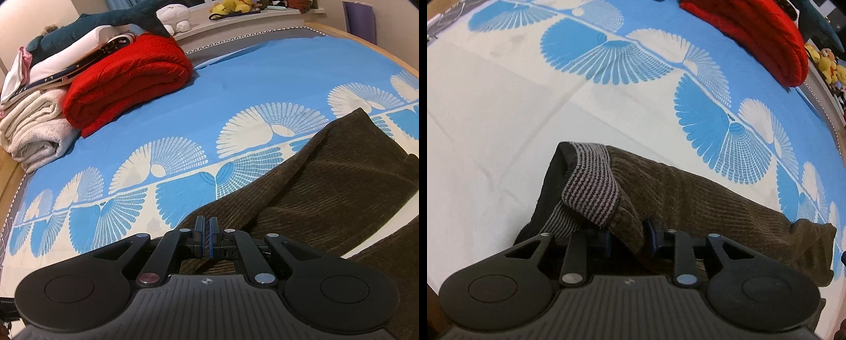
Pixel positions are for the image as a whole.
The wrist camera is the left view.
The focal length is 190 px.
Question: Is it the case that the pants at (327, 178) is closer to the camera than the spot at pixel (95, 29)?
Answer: Yes

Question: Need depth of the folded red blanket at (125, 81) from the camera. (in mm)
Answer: 617 millimetres

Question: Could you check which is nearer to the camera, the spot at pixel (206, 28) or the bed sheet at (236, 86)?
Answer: The bed sheet at (236, 86)

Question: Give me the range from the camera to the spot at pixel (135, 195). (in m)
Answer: 0.43 metres

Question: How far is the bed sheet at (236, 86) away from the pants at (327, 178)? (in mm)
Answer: 435 millimetres

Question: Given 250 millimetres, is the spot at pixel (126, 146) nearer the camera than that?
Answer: No

